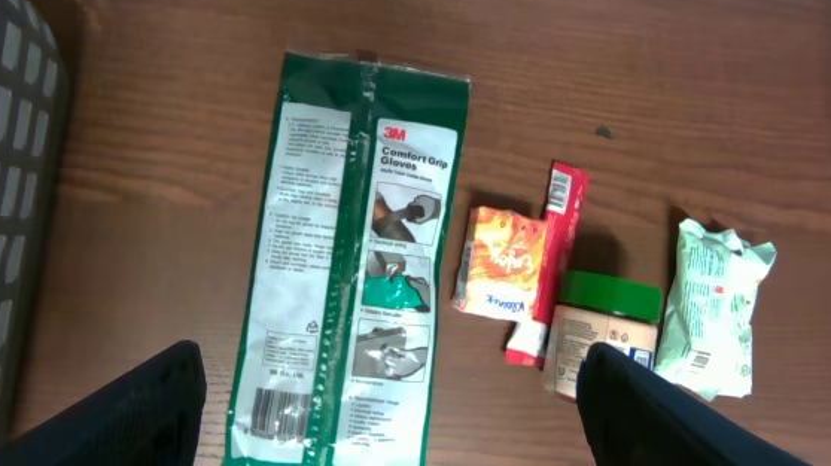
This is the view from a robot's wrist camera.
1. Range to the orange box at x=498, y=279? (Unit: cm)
Close to 33.4 cm.
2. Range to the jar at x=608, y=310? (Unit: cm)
Close to 31.0 cm.
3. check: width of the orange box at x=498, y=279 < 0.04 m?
No
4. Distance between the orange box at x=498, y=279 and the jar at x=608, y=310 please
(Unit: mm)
I'd say 72 mm.
